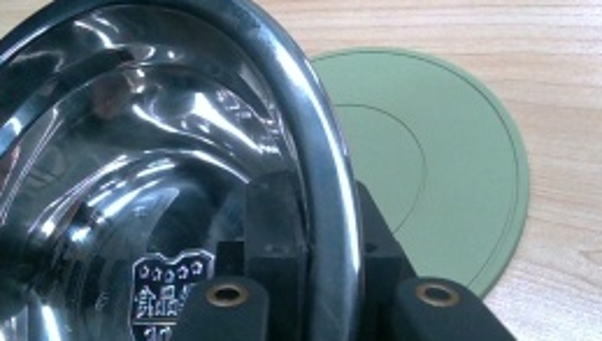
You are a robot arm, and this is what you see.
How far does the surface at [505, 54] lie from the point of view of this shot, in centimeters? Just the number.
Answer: 24.1
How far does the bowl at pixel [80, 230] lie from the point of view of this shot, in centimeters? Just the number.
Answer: 17.0
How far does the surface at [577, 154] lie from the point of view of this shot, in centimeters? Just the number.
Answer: 20.5
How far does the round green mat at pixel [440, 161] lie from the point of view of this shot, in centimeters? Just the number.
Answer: 21.7
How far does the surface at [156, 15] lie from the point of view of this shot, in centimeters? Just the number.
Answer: 12.6
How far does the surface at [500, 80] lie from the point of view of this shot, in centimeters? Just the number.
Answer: 23.4
